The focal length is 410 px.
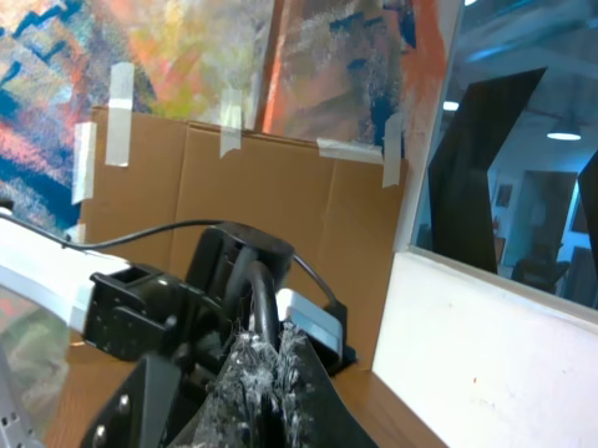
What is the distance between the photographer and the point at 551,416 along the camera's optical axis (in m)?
0.71

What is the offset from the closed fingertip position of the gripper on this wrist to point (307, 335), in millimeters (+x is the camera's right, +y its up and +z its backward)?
(12, -20, -106)

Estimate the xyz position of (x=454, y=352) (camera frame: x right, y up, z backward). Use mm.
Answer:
(340, -285, -926)

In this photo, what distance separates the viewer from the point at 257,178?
3.289ft

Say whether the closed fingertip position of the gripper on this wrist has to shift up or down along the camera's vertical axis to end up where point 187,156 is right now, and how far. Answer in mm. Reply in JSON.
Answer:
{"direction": "up", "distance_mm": 196}

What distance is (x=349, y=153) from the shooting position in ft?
3.51

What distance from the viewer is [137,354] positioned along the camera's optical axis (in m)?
0.29

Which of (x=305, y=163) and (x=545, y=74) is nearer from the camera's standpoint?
(x=545, y=74)

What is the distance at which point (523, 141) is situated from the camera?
2.888 feet

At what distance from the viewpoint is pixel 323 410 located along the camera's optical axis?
0.204ft

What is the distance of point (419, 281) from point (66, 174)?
889 millimetres

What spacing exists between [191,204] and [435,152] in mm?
671

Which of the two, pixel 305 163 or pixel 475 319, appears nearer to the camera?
pixel 475 319

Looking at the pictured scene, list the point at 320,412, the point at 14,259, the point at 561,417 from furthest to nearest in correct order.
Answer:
the point at 561,417, the point at 14,259, the point at 320,412

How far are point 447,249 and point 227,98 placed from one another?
659 millimetres

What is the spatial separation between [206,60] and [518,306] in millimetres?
830

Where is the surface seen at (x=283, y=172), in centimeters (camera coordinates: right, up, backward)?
(-4.2, 13.1, -102.1)

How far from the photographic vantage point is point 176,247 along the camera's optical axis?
3.178ft

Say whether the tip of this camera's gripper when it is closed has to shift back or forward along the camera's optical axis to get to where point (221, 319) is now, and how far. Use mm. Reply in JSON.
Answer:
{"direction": "forward", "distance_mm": 194}

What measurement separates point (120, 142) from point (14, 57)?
269 millimetres

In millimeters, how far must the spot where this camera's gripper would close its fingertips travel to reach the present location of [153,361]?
122

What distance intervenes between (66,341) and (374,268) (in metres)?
0.82

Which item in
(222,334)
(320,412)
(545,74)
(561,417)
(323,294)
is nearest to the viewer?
(320,412)

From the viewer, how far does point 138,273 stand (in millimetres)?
342

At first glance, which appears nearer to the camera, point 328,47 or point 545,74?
point 545,74

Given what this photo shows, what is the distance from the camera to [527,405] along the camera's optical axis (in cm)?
75.1

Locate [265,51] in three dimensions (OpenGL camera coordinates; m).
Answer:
(-0.080, 0.408, -0.948)
